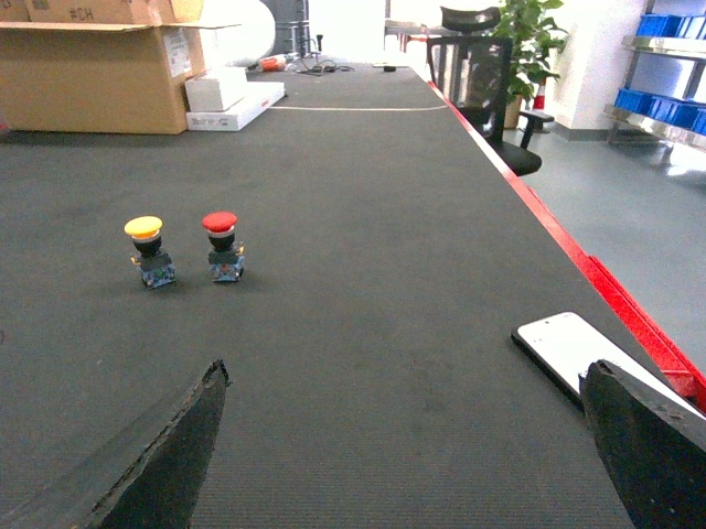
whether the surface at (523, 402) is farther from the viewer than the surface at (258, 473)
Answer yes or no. yes
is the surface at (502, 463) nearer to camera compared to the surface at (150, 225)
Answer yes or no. yes
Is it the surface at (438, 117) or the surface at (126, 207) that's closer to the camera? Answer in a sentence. Looking at the surface at (438, 117) and the surface at (126, 207), what sits nearer the lens is the surface at (126, 207).
